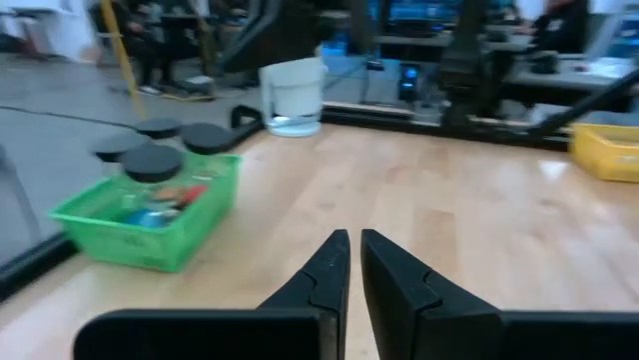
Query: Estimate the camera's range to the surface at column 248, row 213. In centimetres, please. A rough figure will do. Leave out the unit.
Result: 37
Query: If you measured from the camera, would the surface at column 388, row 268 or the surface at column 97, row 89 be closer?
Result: surface at column 388, row 268
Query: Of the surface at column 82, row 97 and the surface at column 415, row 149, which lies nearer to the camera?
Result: surface at column 415, row 149
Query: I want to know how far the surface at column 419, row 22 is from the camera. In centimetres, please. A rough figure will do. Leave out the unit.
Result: 102
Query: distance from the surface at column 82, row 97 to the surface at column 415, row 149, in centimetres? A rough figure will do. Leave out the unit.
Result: 449
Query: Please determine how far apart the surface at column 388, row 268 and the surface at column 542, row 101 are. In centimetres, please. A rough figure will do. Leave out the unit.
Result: 100
